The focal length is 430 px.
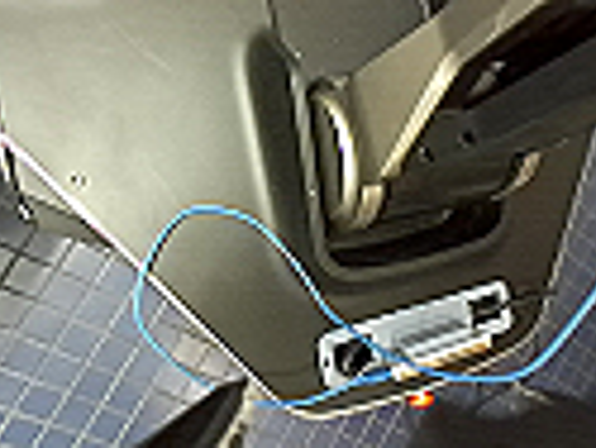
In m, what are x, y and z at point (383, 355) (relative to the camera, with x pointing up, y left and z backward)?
(-0.122, -0.079, -0.392)

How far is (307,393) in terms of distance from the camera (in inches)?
15.03

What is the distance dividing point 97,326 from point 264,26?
1.623 ft

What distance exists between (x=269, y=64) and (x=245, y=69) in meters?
0.023

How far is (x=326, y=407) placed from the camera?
1.264 feet

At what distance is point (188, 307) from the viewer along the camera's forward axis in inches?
13.73

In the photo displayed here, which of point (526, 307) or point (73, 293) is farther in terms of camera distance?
point (73, 293)

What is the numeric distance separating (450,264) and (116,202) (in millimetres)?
316

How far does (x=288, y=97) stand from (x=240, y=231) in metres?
0.115

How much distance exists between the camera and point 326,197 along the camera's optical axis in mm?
349

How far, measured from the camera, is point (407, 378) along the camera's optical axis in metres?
0.411

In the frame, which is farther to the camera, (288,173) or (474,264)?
(474,264)

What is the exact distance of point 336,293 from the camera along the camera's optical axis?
0.390 metres

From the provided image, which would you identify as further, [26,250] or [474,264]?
[26,250]

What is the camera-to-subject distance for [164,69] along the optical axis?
34.5cm

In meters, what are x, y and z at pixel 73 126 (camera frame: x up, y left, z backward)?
(0.074, 0.169, -0.324)

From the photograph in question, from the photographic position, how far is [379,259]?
1.290ft

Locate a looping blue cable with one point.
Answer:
(140, 302)
